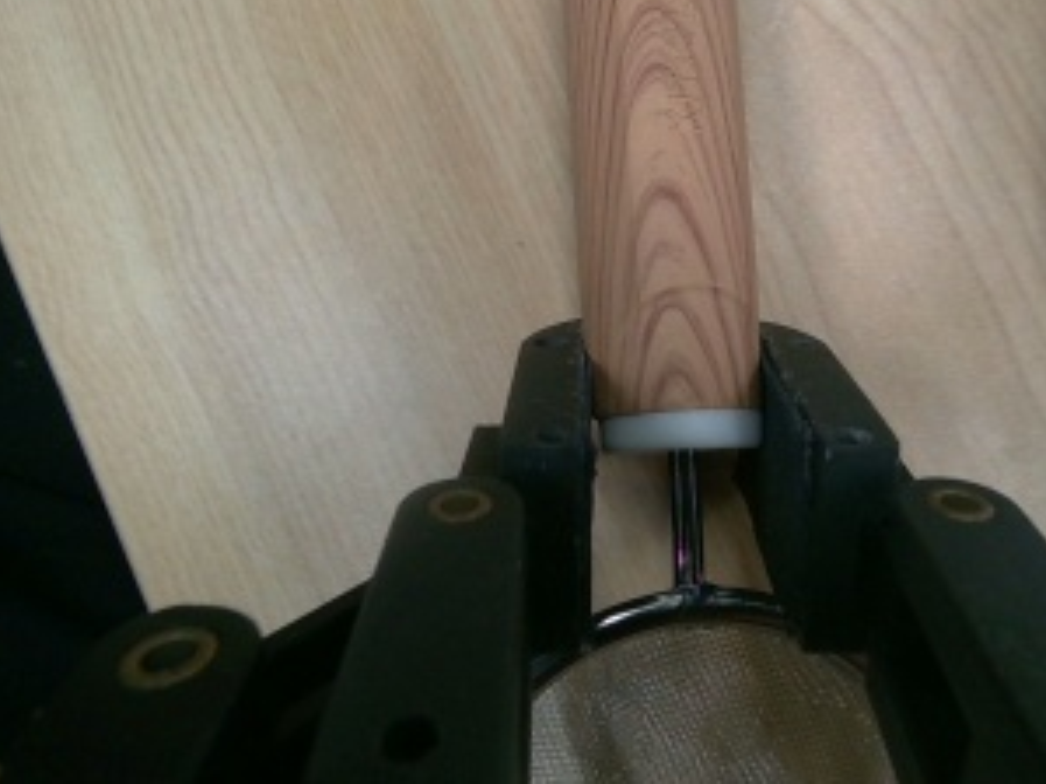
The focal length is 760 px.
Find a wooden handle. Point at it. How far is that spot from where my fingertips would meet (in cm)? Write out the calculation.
Where the fingertips would meet: pixel (684, 408), depth ≈ 11.2 cm
Wooden handle: pixel (669, 309), depth ≈ 8.3 cm
Ahead = object depth - fingertip depth = 8.3 - 11.2 = -2.9 cm
Right of the fingertips ≈ -0.4 cm
Down from the fingertips ≈ -1.2 cm
Total distance = √(ahead² + right² + down²) = √((-2.9)² + (-0.4)² + (-1.2)²) = 3.2 cm
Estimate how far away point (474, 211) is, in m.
0.115
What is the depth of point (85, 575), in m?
0.126
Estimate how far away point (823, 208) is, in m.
0.110
